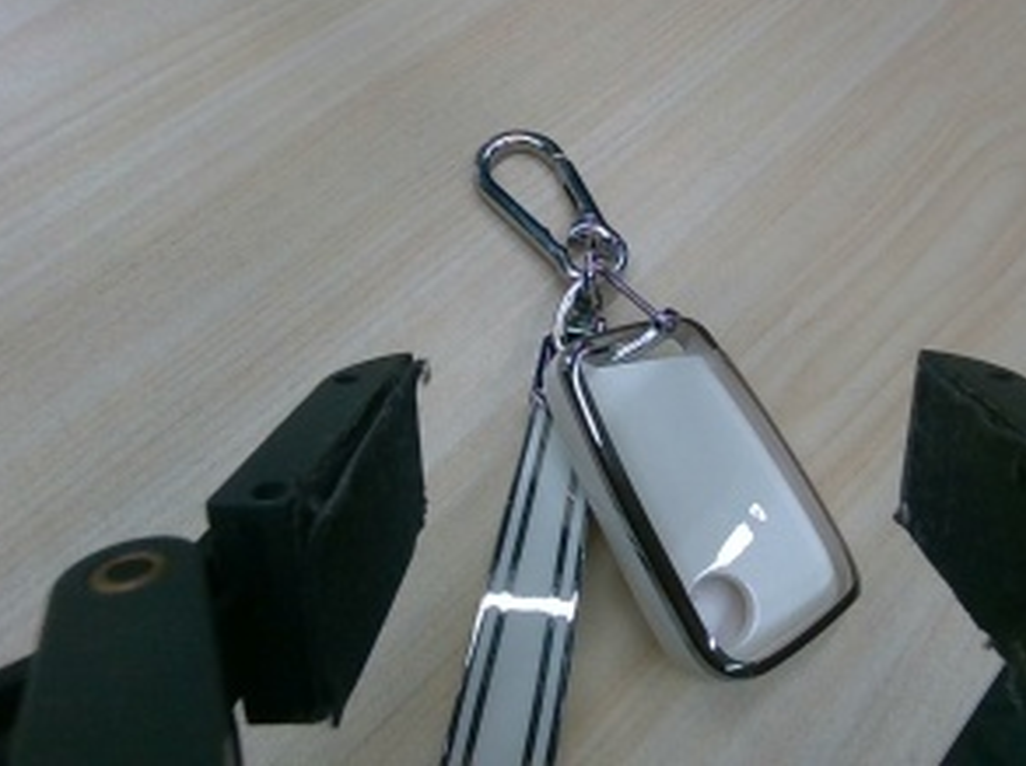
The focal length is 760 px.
**Question:** Scanning the photo from top to bottom, which of the carabiner @ <593, 232> or the white key fob @ <716, 526> would you reach first? Answer in JSON.
**Answer:** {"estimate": "the carabiner"}

**Question:** Which way should the camera pan to push the white key fob @ <716, 526> further from the centre of the view, right or left? Answer in JSON.
**Answer:** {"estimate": "left"}

